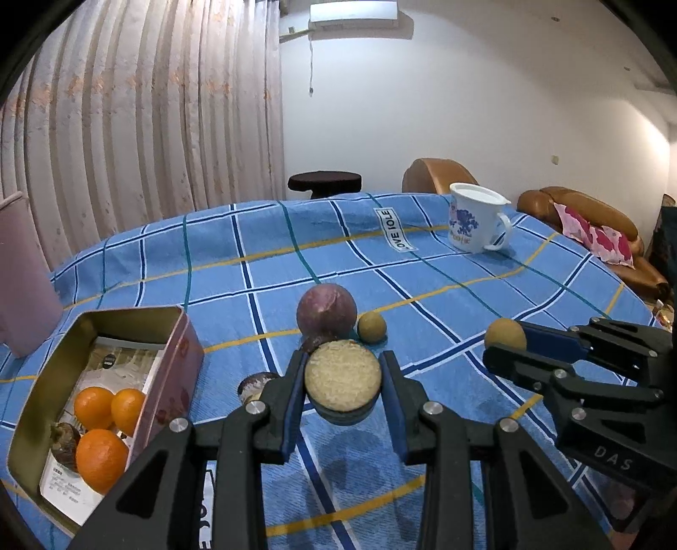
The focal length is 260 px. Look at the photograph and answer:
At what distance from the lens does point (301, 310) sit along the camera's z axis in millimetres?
202

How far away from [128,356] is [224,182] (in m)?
1.66

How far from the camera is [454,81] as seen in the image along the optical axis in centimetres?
171.9

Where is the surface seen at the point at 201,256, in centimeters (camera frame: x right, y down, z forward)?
(-19.6, -5.0, 32.7)

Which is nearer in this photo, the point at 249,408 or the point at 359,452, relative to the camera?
the point at 249,408

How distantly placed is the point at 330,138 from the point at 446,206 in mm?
2231

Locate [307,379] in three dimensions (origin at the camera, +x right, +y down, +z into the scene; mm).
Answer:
(-14, 37, 103)

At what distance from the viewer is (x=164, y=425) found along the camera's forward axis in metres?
0.12

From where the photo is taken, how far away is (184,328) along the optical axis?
171 millimetres

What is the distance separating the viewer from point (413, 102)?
192.8 cm

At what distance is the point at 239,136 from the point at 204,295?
1.89 m

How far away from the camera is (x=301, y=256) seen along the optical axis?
13.71 inches

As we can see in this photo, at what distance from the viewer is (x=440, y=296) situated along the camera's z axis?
0.890ft

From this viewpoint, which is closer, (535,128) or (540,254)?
(540,254)

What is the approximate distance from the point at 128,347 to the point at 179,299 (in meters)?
0.09

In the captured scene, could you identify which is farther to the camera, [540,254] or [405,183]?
[405,183]

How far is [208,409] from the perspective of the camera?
0.512ft

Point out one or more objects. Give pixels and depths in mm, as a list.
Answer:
- halved fruit (343, 381): 102 mm
- small tan fruit (371, 327): 211 mm
- pink tin (180, 351): 159 mm
- large purple fruit (327, 311): 190 mm
- white mug (474, 222): 351 mm
